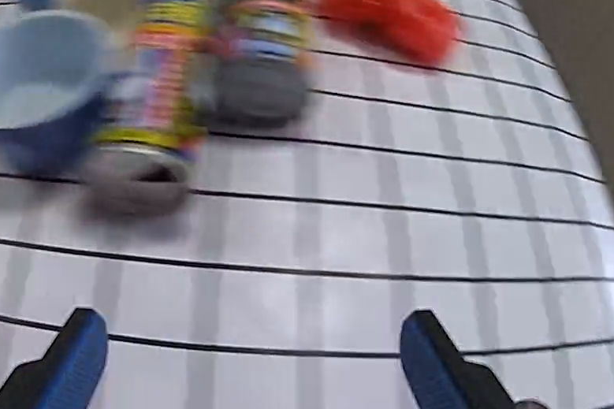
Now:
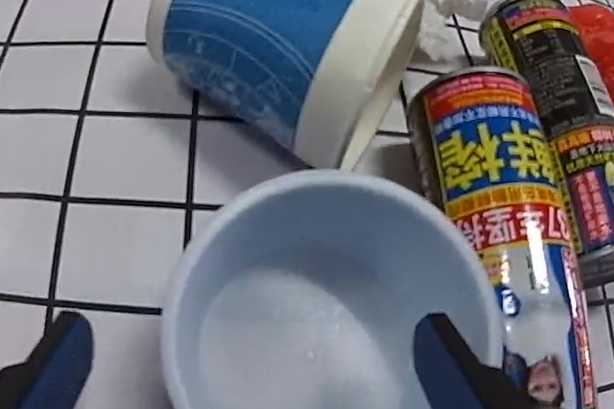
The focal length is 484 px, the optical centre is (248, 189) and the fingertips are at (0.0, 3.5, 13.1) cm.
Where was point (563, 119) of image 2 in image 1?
out of view
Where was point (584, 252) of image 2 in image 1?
[215, 63]
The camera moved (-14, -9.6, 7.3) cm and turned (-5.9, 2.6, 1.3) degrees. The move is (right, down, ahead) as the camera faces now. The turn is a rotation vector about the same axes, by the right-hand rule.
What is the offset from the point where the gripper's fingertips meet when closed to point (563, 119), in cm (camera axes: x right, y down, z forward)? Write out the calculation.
In image 1: out of view, so can't triangulate
Estimated depth ≈ 15.7 cm
Right of the camera ≈ 12.1 cm
Down from the camera ≈ -2.7 cm
Offset = (right, down, depth) − fingertips = (12.1, -2.7, 15.7) − (0.0, 3.5, 13.1) = (12.1, -6.2, 2.6) cm
Is that point where the fingertips would close? no
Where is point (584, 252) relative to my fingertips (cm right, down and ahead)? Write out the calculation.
In image 1: (215, 63)
Lens distortion: too large to triangulate
Estimated depth ≈ 14.0 cm
Right of the camera ≈ 11.9 cm
Down from the camera ≈ 2.2 cm
Offset = (right, down, depth) − fingertips = (11.9, 2.2, 14.0) − (0.0, 3.5, 13.1) = (11.9, -1.3, 0.9) cm
Is that point where the fingertips would close? no
